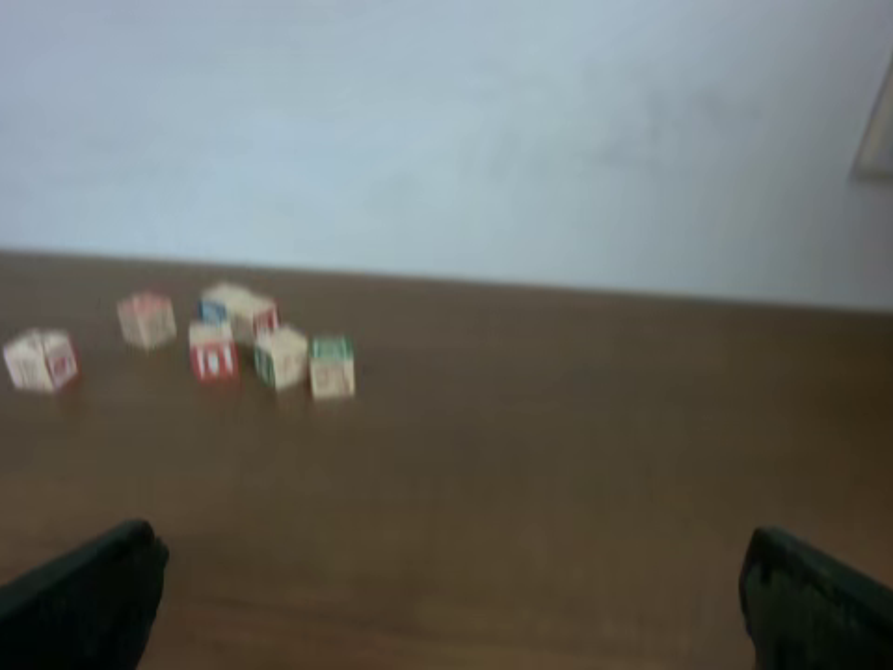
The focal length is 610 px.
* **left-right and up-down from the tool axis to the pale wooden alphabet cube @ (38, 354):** Left 28.4 centimeters, down 11.3 centimeters.
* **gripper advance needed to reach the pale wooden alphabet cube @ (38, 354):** 29.5 centimeters.
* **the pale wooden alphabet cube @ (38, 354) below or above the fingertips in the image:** Above.
